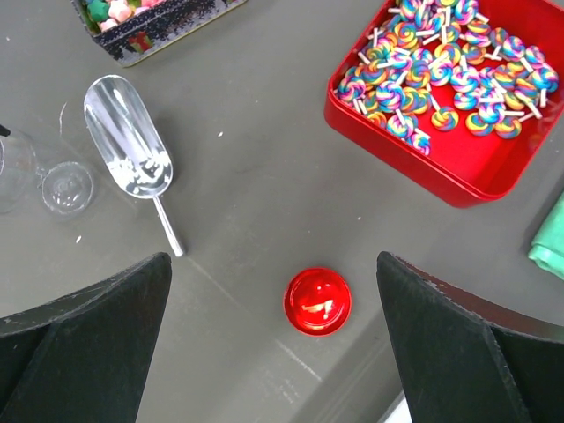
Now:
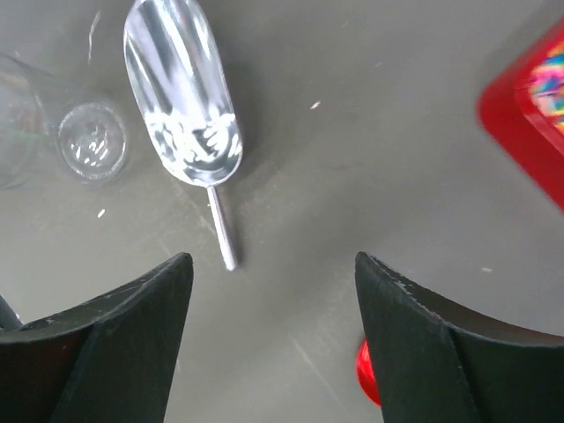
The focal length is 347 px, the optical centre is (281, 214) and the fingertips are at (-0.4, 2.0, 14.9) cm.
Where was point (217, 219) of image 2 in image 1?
[163, 220]
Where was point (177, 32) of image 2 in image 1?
[121, 102]
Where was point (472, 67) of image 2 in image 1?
[317, 93]
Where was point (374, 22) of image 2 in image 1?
[249, 77]
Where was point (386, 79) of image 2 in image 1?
[263, 109]
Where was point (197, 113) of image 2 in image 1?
[140, 151]
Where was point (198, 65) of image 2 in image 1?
[138, 122]
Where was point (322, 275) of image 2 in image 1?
[248, 247]
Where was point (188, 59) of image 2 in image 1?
[129, 118]
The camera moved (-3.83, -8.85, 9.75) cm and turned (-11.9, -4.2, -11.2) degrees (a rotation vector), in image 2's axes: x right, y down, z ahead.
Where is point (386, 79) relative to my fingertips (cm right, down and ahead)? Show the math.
In image 1: (263, 109)
Lens distortion: small
Corrected for the turn = (263, 109) rotated by (11.9, 4.2, 11.2) degrees = (318, 25)
Parallax in x = 318 - 386 = -68 px
Pixels from centre = 318 - 281 = 37 px
Depth = (focal length * move right - pixels from centre * move ahead) / parallax = (347 * (-3.83) - 37 * 9.75) / (-68) = (-1329.01 - 360.75) / (-68) = -1689.76 / (-68) = 24.8 cm
Right of the camera = (x - centre x) * depth / focal length = (386 - 281) * 24.8 / 347 = 7.5 cm
Down from the camera = (y - centre y) * depth / focal length = (79 - 214) * 24.8 / 347 = -9.6 cm
Offset = (right, down, depth) - fingertips = (7.5, -9.6, 24.8) - (-0.4, 2.0, 14.9) = (7.9, -11.6, 9.9) cm
Is that point where the fingertips would close? no
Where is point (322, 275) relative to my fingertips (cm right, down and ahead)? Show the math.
In image 1: (248, 247)
Lens distortion: small
Corrected for the turn = (248, 247) rotated by (11.9, 4.2, 11.2) degrees = (275, 171)
Parallax in y = 171 - 275 = -104 px
Pixels from centre = 171 - 214 = -43 px
Depth = (focal length * move down - pixels from centre * move ahead) / parallax = (347 * (-8.85) - (-43) * 9.75) / (-104) = (-3070.95 - (-419.25)) / (-104) = -2651.7 / (-104) = 25.5 cm
Right of the camera = (x - centre x) * depth / focal length = (322 - 281) * 25.5 / 347 = 3.0 cm
Down from the camera = (y - centre y) * depth / focal length = (275 - 214) * 25.5 / 347 = 4.5 cm
Offset = (right, down, depth) - fingertips = (3.0, 4.5, 25.5) - (-0.4, 2.0, 14.9) = (3.4, 2.5, 10.6) cm
Is that point where the fingertips would close? no
